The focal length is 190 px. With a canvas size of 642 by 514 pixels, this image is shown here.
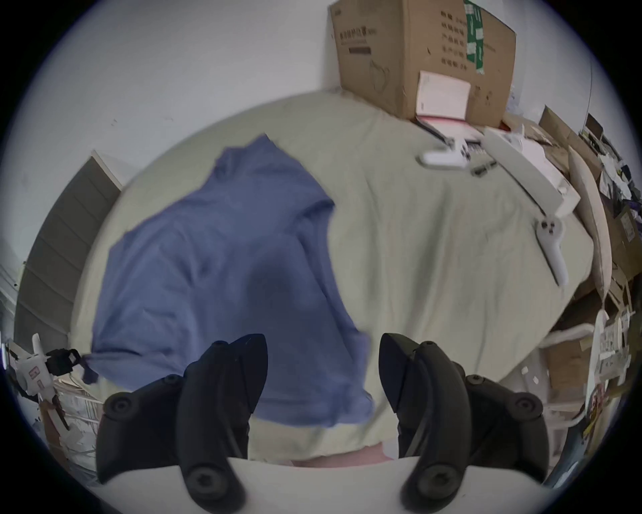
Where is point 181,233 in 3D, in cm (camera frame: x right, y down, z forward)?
(-25.8, -4.4, 29.1)

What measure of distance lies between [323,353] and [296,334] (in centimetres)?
3.6

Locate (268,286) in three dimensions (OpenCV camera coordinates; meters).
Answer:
(-0.064, 0.036, 0.223)

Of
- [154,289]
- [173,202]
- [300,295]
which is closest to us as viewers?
[300,295]

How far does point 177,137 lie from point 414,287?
1242mm

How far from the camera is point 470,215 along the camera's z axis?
0.24 metres

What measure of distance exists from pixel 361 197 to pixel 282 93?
0.89 meters

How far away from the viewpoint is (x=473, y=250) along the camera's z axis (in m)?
0.21

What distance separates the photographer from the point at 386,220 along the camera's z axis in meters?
0.25

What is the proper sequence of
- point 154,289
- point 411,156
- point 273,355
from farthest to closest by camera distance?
point 411,156
point 154,289
point 273,355

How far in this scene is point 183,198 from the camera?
1.177 feet

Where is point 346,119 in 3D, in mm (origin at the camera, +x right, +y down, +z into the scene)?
(73, -391, 444)

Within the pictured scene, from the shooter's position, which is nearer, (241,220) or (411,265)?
(411,265)

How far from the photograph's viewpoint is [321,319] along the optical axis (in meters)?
0.20

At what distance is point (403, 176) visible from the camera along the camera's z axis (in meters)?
0.29

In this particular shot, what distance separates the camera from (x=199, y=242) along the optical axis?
0.28m

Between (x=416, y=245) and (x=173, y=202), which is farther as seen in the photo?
(x=173, y=202)

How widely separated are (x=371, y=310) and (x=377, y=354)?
4.8 centimetres

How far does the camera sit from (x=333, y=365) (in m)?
0.17

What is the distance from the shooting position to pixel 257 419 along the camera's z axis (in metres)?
0.15

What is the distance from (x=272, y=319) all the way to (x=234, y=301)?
5.8 centimetres

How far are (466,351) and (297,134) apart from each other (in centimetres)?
55.2

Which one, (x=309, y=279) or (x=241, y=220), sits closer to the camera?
(x=309, y=279)
